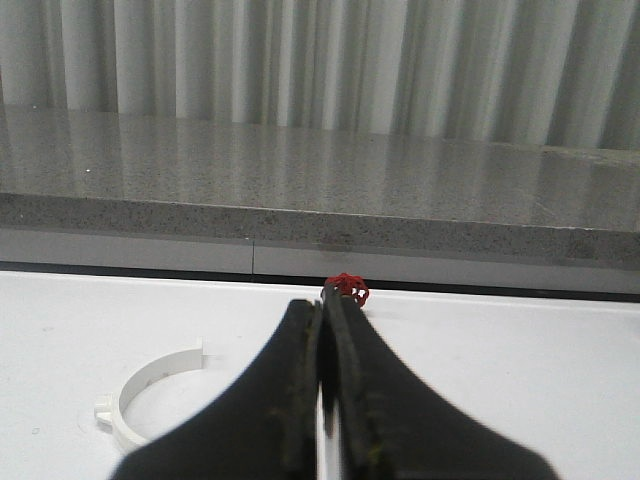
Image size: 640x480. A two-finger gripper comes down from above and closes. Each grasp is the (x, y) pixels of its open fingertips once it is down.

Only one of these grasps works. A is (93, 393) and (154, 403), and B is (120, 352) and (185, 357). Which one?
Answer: A

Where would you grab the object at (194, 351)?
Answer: [[114, 383], [151, 389]]

